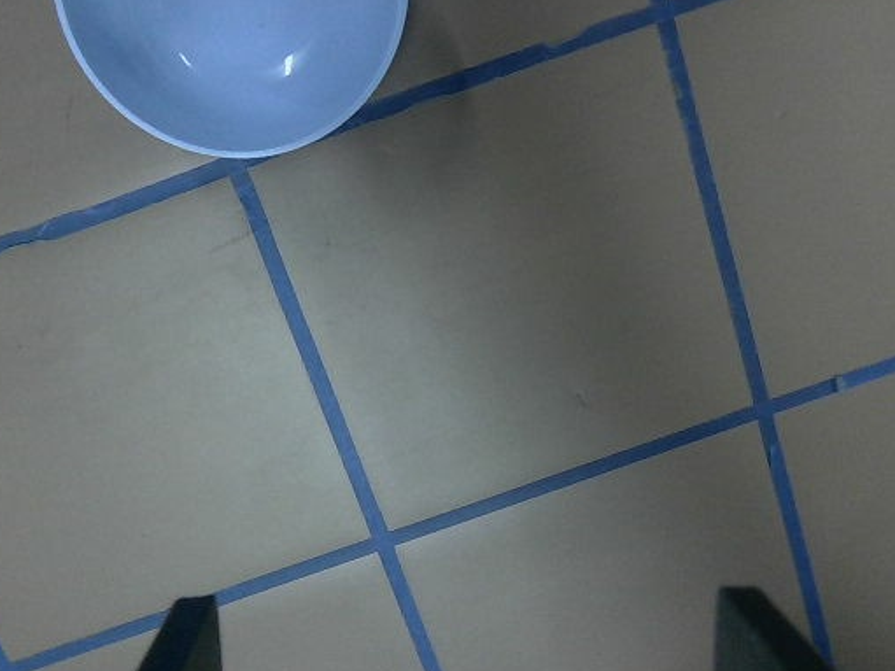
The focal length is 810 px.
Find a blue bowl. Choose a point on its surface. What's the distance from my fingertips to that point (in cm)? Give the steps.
Where the fingertips would meet: at (461, 609), depth ≈ 16.0 cm
Blue bowl: at (237, 21), depth ≈ 40.8 cm
Ahead = object depth - fingertip depth = 40.8 - 16.0 = 24.8 cm
Right of the fingertips ≈ -9.4 cm
Down from the fingertips ≈ -20.7 cm
Distance = √(ahead² + right² + down²) = √(24.8² + (-9.4)² + (-20.7)²) = 33.6 cm
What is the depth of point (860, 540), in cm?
51.0
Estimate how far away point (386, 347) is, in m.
0.46
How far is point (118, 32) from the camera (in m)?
0.38
